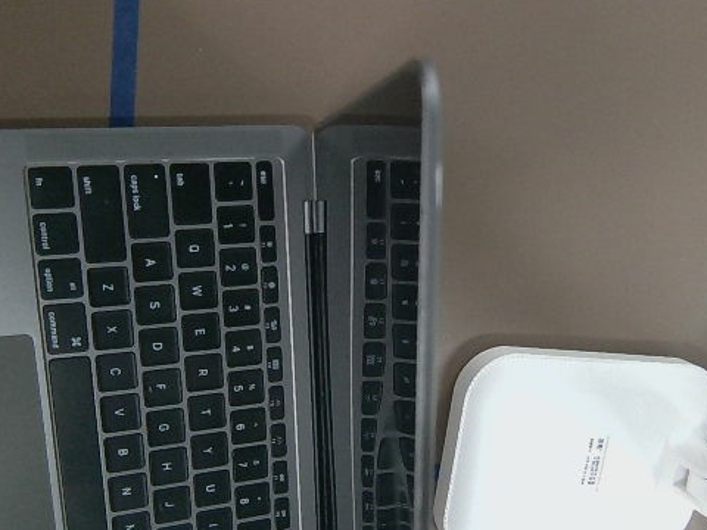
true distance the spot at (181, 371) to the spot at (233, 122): 12 cm
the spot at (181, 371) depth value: 32 cm
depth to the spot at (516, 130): 35 cm
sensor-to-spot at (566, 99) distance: 36 cm
